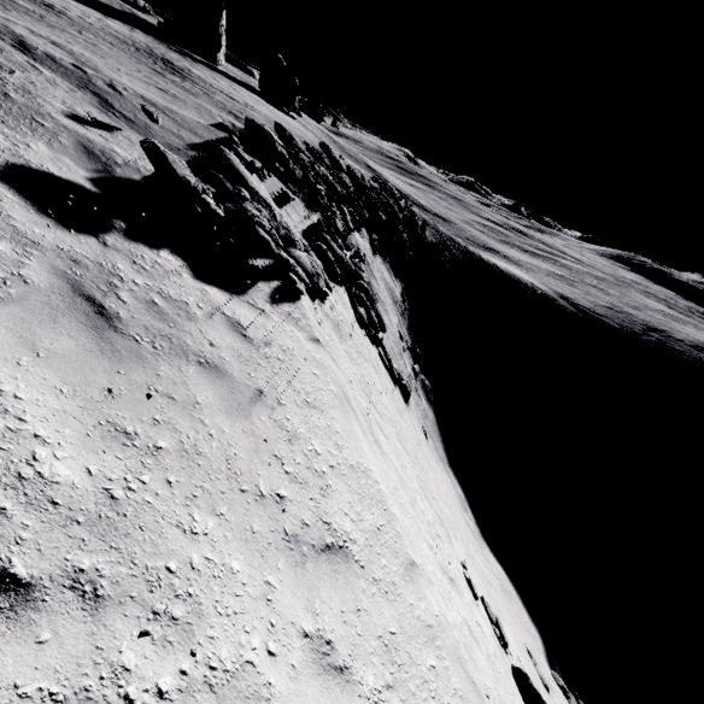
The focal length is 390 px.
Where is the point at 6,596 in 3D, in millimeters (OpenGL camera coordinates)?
(-1819, -1284, -1988)

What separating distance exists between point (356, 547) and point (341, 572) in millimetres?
439

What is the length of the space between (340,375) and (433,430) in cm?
1633

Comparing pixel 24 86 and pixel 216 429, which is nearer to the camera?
pixel 216 429

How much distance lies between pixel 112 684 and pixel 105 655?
0.15 meters

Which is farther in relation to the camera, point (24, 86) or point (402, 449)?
point (402, 449)

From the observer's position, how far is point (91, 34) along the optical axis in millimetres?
19932

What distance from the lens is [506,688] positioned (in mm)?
7370

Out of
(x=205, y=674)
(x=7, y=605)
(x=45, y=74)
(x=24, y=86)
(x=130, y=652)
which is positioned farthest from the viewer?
(x=45, y=74)

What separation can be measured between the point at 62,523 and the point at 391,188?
3682 cm

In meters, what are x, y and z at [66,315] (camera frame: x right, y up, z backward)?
(-2.79, 0.36, -3.73)

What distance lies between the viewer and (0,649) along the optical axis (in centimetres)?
183

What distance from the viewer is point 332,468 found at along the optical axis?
520 centimetres

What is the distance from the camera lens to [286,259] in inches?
336

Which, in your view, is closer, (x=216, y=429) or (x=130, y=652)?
(x=130, y=652)

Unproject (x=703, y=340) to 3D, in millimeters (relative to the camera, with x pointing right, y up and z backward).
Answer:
(66563, 2148, -74150)

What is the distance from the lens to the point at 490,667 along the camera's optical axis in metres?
6.74

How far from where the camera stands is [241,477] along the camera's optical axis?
3.97 metres

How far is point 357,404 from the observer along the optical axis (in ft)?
26.0

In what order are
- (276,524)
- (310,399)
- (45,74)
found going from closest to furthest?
(276,524) → (310,399) → (45,74)

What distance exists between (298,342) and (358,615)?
4.27 m

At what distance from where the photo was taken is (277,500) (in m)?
4.13

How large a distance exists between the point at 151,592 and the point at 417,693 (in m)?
2.95
